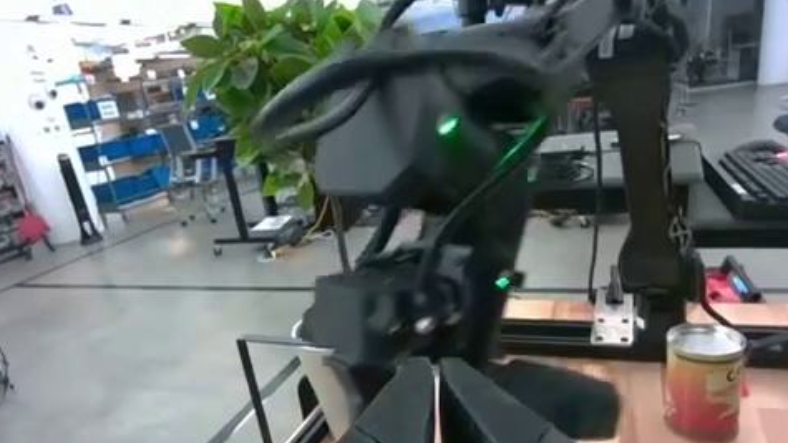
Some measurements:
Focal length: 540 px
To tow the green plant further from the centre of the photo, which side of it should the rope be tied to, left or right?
left
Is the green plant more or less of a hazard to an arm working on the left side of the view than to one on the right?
more
